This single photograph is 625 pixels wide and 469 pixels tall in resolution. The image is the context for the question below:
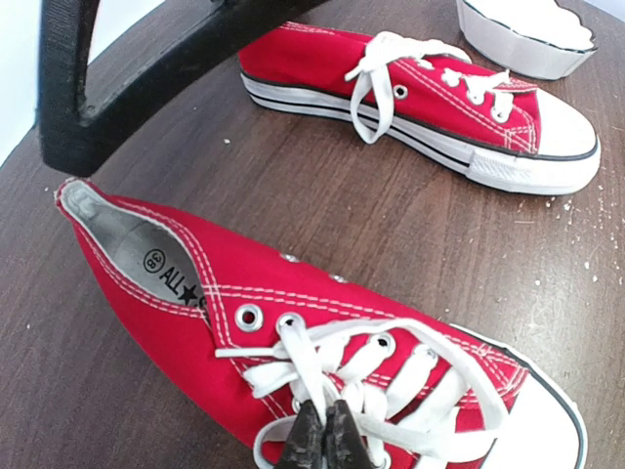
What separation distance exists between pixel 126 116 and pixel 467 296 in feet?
0.53

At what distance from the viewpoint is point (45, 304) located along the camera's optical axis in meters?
0.17

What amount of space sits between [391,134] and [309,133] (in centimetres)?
5.3

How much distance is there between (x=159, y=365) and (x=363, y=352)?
80mm

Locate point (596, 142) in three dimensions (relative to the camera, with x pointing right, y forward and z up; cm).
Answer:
(15.9, 13.8, 5.9)

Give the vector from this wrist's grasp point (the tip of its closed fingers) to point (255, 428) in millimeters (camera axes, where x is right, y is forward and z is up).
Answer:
(-24, 7, -11)

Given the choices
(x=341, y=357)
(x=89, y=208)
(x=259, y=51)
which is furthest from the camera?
(x=259, y=51)

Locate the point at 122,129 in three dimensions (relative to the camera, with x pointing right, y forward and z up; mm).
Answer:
(-45, 62, 26)

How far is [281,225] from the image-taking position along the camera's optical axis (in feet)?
0.59

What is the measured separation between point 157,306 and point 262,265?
0.04 meters

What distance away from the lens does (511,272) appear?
158 millimetres

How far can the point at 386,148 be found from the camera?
0.20m

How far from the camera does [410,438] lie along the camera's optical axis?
0.09 metres

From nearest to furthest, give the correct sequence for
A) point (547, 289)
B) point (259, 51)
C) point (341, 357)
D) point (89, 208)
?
point (341, 357), point (89, 208), point (547, 289), point (259, 51)

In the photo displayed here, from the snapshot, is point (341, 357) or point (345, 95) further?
point (345, 95)

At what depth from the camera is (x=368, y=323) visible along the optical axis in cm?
10.5

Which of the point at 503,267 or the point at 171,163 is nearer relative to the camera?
the point at 503,267

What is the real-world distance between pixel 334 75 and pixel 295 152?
5.4cm

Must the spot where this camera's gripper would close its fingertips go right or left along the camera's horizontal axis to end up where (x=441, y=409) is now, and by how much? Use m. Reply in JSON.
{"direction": "right", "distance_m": 0.039}

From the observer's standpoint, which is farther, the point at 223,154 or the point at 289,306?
the point at 223,154

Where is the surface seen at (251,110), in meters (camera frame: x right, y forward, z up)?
(-0.050, 0.222, 0.097)

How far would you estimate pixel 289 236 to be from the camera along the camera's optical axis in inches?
7.00

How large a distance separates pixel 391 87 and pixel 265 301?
0.414 feet

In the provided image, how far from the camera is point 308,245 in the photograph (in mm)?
175

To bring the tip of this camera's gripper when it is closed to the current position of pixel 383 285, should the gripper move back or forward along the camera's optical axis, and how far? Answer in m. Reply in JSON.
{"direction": "forward", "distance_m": 0.069}

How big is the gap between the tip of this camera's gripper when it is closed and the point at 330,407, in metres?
0.01

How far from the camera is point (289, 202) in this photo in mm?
187
